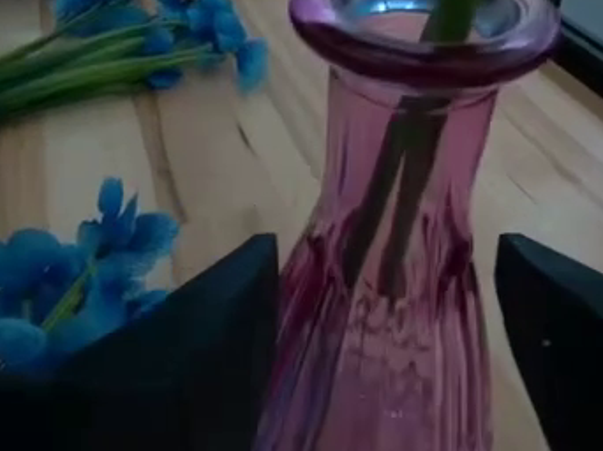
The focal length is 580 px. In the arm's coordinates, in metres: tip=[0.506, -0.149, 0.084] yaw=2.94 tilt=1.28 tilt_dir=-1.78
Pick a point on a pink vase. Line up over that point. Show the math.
Pink vase: at (401, 208)
Going straight down, the gripper lands: below the picture
Gap right in the picture ≈ -0.003 m
Gap up in the picture ≈ -0.014 m (measured in the arm's xy plane; from this camera angle, the point appears above the landing spot)
Picture right, in the arm's axes = (cos(yaw), sin(yaw)) = (cos(2.94), sin(2.94)) = (-0.980, 0.200)
Picture up, in the arm's axes = (-sin(yaw), cos(yaw)) = (-0.200, -0.980)
Move = gap right × picture right + gap up × picture up = -0.003 × (-0.980, 0.200) + (-0.014) × (-0.200, -0.980) = (0.006, 0.013) m
Target = tip + move = (0.506, -0.149) + (0.006, 0.013) = (0.512, -0.136) m
Length of the move = √(0.006² + 0.013²) = 0.014 m
Lined up before moving (within 0.02 m)? 0.014 < 0.02, so yes
